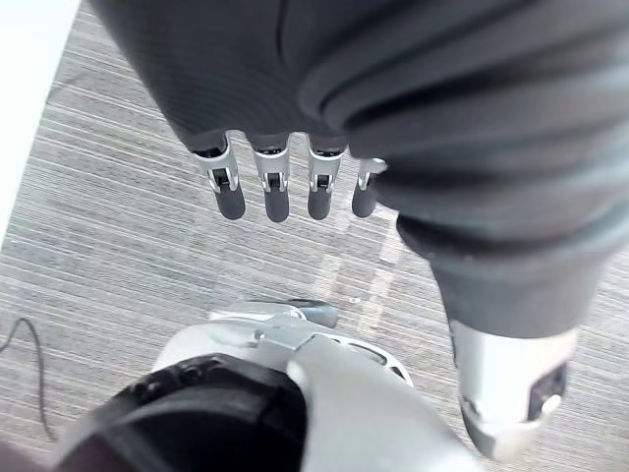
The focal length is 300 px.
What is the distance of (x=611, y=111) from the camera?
0.157 ft

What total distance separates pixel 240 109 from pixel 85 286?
2.191 feet

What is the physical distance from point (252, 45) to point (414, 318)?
2.209ft

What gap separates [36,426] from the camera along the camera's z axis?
572 mm

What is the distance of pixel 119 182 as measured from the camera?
22.75 inches

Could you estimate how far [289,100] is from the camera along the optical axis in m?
0.076

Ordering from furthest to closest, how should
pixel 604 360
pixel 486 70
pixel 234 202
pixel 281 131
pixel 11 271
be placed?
pixel 604 360 > pixel 11 271 > pixel 234 202 > pixel 281 131 > pixel 486 70

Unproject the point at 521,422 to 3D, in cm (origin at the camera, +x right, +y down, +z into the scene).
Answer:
(4.8, 4.3, 7.2)

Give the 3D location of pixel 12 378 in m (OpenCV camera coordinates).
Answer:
(-0.599, 0.255, 0.562)

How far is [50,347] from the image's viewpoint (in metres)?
0.571

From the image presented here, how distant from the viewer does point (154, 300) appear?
1.952 feet

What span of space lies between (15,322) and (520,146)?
2.685 feet

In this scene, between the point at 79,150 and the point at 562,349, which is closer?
the point at 562,349

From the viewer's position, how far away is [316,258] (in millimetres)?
631

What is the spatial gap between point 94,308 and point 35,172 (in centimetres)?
27.8

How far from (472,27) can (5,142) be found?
0.710 metres

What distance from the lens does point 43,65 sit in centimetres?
51.3

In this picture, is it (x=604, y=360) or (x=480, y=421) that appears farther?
(x=604, y=360)

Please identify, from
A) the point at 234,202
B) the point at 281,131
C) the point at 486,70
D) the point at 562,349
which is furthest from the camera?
the point at 234,202

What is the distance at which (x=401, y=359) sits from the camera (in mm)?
662

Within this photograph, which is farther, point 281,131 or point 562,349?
point 281,131

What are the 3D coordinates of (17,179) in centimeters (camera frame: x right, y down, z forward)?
(-54.4, -11.8, 52.3)

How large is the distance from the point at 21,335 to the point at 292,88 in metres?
0.780
